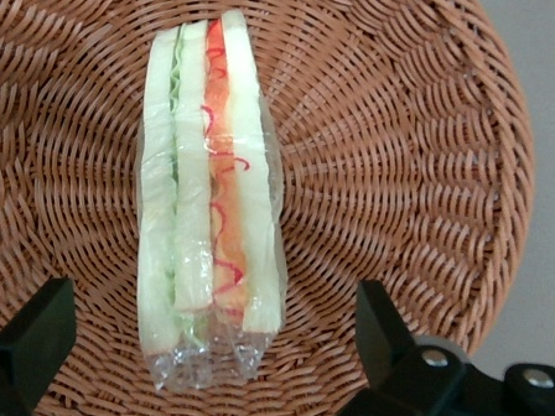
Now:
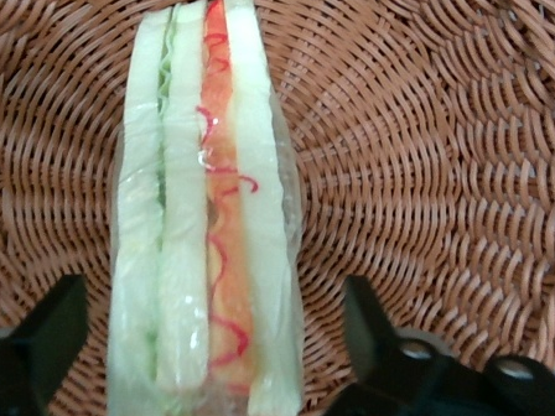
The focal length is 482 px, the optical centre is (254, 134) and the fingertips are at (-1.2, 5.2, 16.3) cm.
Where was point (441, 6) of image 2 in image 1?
[398, 25]
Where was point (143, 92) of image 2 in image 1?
[158, 94]
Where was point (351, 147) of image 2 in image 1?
[327, 141]
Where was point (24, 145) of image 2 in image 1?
[54, 141]
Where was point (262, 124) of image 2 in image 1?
[252, 119]
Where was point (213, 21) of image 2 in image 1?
[213, 38]
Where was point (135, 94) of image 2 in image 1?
[152, 96]
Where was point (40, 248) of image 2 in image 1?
[66, 229]
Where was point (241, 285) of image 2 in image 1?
[237, 235]
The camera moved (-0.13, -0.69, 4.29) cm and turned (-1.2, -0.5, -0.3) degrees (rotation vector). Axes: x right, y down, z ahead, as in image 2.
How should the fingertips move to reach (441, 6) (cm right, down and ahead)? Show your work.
Same point in image 1: (398, 25)
Lens distortion: small
Without the rotation = (398, 25) rotated by (1.2, 0.5, 0.3) degrees = (404, 15)
Parallax in x = 404 − 441 = -37 px
Pixels from centre = 404 − 254 = 150 px
Depth = (focal length × move right − pixels from centre × move ahead) ÷ parallax = (482 × (-0.13) − 150 × 4.29) ÷ (-37) = (-62.66 − 643.5) ÷ (-37) = -706.16 ÷ (-37) = 19.1 cm
Right of the camera = (x − centre x) × depth ÷ focal length = (441 − 254) × 19.1 ÷ 482 = 7.4 cm
Down from the camera = (y − centre y) × depth ÷ focal length = (6 − 134) × 19.1 ÷ 482 = -5.1 cm
From the fingertips = (right, down, depth) − fingertips = (7.4, -5.1, 19.1) − (-1.2, 5.2, 16.3) = (8.6, -10.3, 2.8) cm
Would closing now pinch that exact spot? no
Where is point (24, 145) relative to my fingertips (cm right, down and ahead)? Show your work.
Same point in image 1: (54, 141)
Lens distortion: small
Without the rotation = (54, 141) rotated by (1.2, 0.5, 0.3) degrees = (59, 130)
Parallax in x = 59 − 24 = 35 px
Pixels from centre = 59 − 254 = -195 px
Depth = (focal length × move right − pixels from centre × move ahead) ÷ parallax = (482 × (-0.13) − (-195) × 4.29) ÷ 35 = (-62.66 − (-836.55)) ÷ 35 = 773.89 ÷ 35 = 22.1 cm
Right of the camera ≈ -10.7 cm
Down from the camera ≈ 0.5 cm
From the fingertips = (right, down, depth) − fingertips = (-10.7, 0.5, 22.1) − (-1.2, 5.2, 16.3) = (-9.5, -4.7, 5.8) cm
Would closing now pinch that exact spot? no
